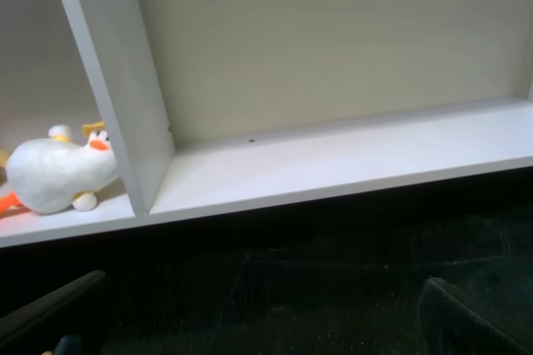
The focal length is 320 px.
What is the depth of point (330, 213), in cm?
43.5
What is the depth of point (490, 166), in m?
0.33
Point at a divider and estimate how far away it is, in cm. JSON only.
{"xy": [106, 20], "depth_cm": 26.4}
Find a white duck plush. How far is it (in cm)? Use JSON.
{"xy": [60, 171], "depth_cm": 29.8}
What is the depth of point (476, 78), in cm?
45.4
